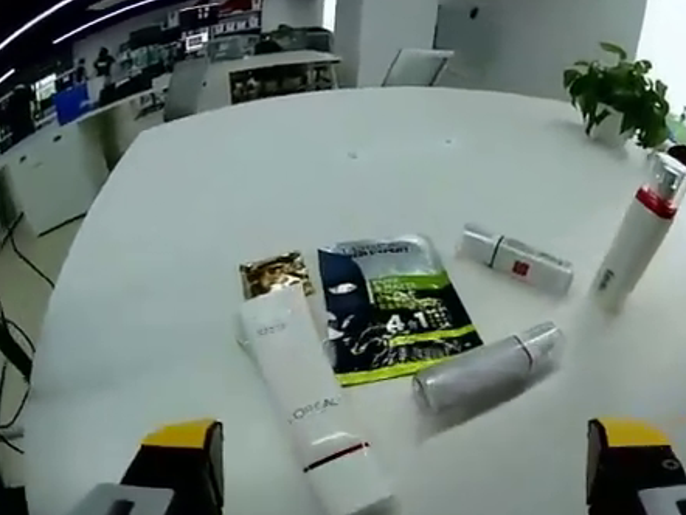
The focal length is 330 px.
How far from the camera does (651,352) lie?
204mm

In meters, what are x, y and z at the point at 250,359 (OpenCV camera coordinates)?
(-0.075, 0.078, 0.244)

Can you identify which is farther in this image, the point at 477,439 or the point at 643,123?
the point at 643,123

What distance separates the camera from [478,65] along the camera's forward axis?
2.741 meters

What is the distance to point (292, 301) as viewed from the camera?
27.0 centimetres

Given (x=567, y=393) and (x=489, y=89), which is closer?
(x=567, y=393)

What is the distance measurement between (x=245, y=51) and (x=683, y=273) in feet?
12.488

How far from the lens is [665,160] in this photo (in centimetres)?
16.3

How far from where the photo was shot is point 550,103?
113.3 centimetres

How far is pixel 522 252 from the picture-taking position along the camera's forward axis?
0.282 m

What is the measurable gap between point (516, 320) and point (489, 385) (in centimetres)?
9.3

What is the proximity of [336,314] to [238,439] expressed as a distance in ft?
0.424

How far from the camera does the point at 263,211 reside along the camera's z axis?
407mm

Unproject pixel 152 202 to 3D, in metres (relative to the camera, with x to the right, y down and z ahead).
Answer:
(-0.308, -0.089, 0.456)

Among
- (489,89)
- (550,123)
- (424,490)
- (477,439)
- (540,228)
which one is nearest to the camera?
(424,490)

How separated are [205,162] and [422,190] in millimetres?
395

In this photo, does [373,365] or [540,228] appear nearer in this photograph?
[373,365]

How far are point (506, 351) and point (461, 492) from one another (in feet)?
0.337

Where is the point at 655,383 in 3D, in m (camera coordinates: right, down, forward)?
(0.279, 0.115, 0.178)

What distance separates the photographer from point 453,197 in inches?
16.51

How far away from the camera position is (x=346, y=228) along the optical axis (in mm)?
369

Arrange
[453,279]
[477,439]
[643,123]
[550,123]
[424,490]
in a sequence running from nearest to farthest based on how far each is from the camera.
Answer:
[424,490], [477,439], [453,279], [643,123], [550,123]

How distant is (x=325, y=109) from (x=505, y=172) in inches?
19.55
